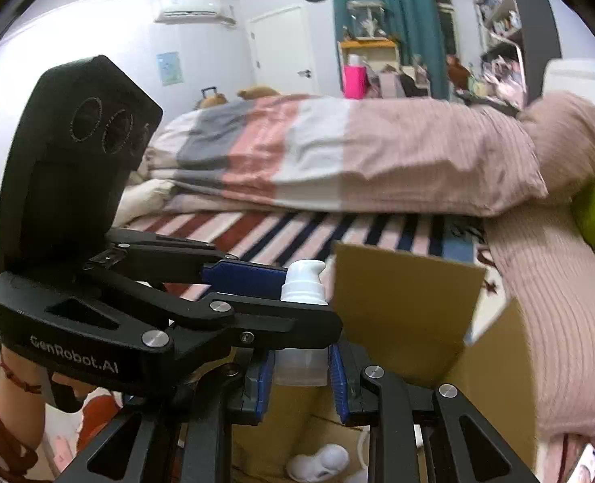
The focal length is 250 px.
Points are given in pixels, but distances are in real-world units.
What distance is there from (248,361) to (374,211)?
0.463 meters

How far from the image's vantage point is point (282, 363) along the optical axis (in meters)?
0.095

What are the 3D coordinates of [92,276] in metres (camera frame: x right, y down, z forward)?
(-0.074, 0.011, 0.067)

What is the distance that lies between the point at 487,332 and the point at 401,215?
433 mm

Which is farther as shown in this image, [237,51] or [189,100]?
[237,51]

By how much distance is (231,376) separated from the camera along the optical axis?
70mm

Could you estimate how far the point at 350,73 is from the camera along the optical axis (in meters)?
2.070

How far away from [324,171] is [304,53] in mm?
2929

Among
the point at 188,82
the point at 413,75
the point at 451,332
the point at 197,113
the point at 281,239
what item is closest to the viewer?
the point at 451,332

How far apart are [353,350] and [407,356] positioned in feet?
0.516

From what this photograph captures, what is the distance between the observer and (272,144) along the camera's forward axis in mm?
590

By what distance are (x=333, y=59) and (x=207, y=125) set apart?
8.297 ft

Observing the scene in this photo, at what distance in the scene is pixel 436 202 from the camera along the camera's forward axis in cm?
42.1

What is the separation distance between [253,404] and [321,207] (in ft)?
1.650

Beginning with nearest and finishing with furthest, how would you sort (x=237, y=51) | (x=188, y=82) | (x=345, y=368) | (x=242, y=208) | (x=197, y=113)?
1. (x=345, y=368)
2. (x=242, y=208)
3. (x=197, y=113)
4. (x=188, y=82)
5. (x=237, y=51)

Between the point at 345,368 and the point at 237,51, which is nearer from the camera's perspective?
the point at 345,368

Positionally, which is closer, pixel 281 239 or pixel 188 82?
pixel 281 239

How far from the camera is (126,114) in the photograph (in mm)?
78

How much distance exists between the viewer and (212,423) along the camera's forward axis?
0.049 m

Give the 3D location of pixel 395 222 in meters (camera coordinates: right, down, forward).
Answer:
(0.217, -0.044, 0.520)

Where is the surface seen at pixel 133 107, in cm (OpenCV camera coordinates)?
(-7.2, -6.1, 8.1)

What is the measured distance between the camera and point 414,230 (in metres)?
0.491

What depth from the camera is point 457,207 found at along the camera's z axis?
40.2 cm
